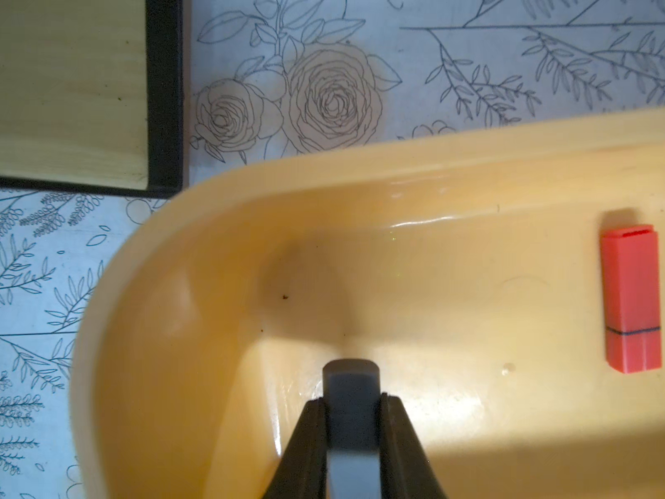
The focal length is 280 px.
Find the depth of the red drive at (630, 255). Use a full sentence.
The depth of the red drive at (630, 255) is 10.5 cm.
Along whichever side is longest, how long is the red drive at (630, 255)? Use a full sentence.
The overall length of the red drive at (630, 255) works out to 5.5 cm.
